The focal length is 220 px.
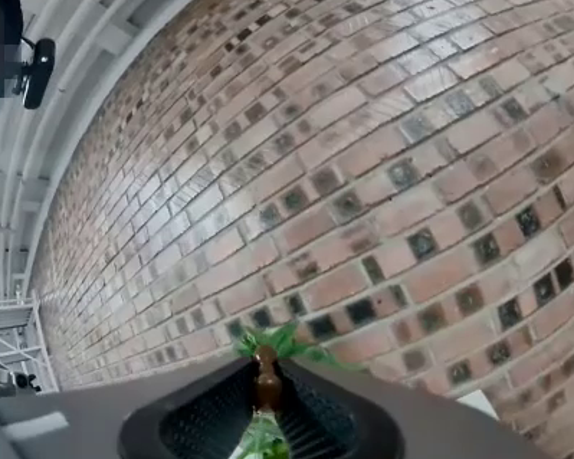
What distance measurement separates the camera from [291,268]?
410 mm

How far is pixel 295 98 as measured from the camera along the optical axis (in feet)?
1.464

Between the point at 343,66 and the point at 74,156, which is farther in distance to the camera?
the point at 74,156

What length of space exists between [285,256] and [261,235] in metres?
0.070

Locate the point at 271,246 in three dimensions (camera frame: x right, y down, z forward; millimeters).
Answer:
(-31, 34, 431)

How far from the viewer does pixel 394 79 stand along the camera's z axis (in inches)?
14.70

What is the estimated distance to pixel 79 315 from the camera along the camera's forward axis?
787mm

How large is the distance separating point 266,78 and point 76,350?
1.616m

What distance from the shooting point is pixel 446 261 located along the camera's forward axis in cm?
31.6

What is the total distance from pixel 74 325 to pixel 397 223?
5.133 ft

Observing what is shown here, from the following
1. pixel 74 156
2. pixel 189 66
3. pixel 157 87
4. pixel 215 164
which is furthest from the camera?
pixel 74 156

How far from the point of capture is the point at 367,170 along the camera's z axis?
1.243ft

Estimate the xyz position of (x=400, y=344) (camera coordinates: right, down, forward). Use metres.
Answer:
(0.199, 0.192, 0.324)

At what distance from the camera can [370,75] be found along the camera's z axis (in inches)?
15.41

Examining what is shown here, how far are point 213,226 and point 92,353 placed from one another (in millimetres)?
1010

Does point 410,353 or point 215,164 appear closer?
point 410,353

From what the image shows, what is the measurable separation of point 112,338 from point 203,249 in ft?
2.083

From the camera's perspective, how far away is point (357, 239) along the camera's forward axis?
0.373 meters

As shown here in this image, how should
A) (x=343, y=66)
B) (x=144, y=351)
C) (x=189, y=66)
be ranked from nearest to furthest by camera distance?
(x=343, y=66) < (x=144, y=351) < (x=189, y=66)

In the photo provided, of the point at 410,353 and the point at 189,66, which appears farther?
the point at 189,66

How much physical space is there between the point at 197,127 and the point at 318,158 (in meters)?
0.360

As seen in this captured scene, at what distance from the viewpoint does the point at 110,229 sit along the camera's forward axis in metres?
0.683

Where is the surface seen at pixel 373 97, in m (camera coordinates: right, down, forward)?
(0.169, -0.258, 0.386)
